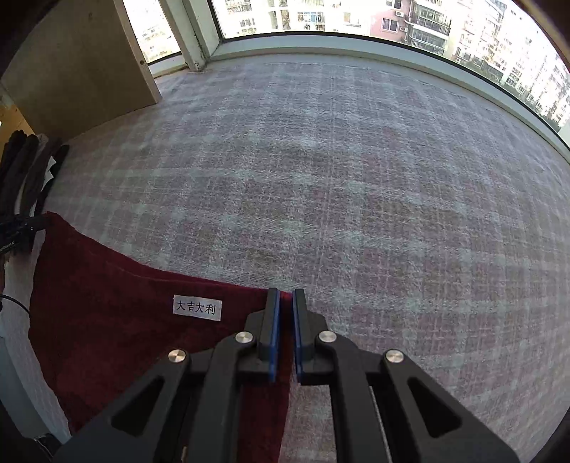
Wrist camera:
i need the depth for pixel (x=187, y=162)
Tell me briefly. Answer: It's 18.0 cm away.
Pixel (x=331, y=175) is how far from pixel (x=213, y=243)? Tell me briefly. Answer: Around 9.9 cm, point to point.
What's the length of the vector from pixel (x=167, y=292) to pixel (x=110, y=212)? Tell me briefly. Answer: The distance is about 12.9 cm.
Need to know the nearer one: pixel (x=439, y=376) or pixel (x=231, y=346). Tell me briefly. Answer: Going with pixel (x=231, y=346).
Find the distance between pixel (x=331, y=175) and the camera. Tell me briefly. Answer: I'd say 15.8 cm.
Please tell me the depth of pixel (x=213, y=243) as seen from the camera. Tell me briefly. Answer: Close to 15.0 cm.
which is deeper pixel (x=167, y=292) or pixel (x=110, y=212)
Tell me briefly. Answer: Pixel (x=110, y=212), I'd say.
